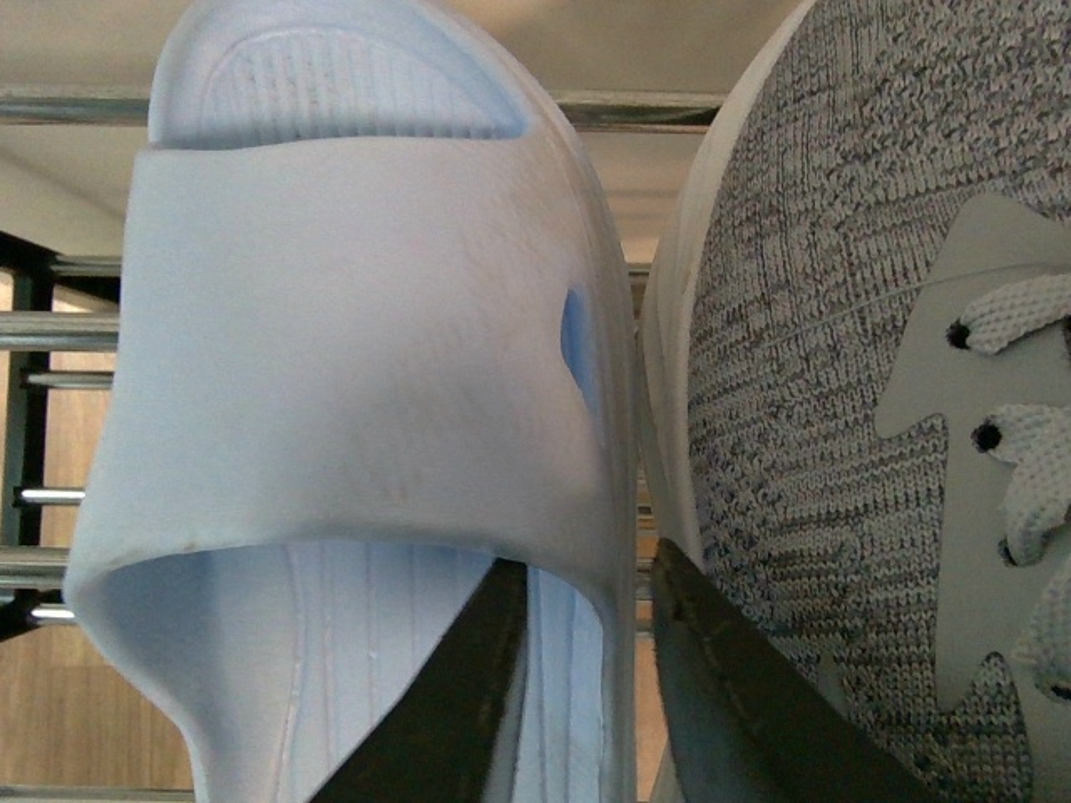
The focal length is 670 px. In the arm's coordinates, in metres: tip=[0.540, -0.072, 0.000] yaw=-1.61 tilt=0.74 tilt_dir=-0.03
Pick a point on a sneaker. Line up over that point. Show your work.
Sneaker: at (837, 368)
Where the gripper would land: (587, 558)
Offset right in the image ≈ 0.036 m
Offset up in the image ≈ 0.028 m
Image right, in the arm's axes = (cos(yaw), sin(yaw)) = (cos(-1.61), sin(-1.61)) = (-0.039, -0.999)
Image up, in the arm's axes = (-sin(yaw), cos(yaw)) = (0.999, -0.039)
Move = offset right × image right + offset up × image up = 0.036 × (-0.039, -0.999) + 0.028 × (0.999, -0.039) = (0.027, -0.037) m
Goal = tip + move = (0.540, -0.072) + (0.027, -0.037) = (0.567, -0.109) m
Length of the move = √(0.027² + (-0.037)²) = 0.046 m
Lined up before moving (within 0.02 m)? 0.046 ≥ 0.02, so no
